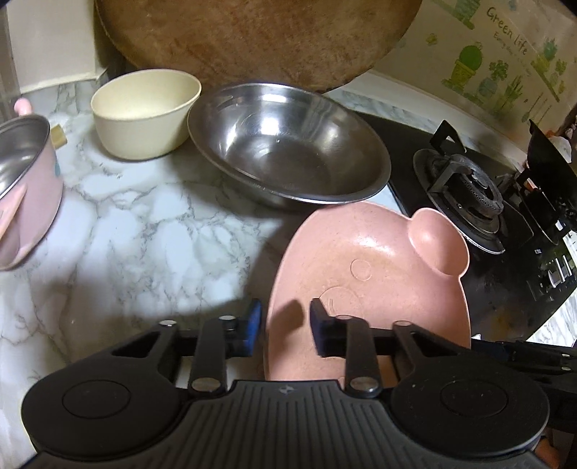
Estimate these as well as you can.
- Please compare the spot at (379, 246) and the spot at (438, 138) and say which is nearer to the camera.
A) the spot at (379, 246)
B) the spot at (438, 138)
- A
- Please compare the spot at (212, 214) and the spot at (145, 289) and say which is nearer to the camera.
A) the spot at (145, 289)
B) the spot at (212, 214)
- A
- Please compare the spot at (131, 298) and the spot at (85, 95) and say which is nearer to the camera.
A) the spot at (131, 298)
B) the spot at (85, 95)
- A
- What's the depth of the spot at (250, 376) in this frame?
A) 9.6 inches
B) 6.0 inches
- B
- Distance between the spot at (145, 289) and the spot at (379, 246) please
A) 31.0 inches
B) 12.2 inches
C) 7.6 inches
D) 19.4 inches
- C
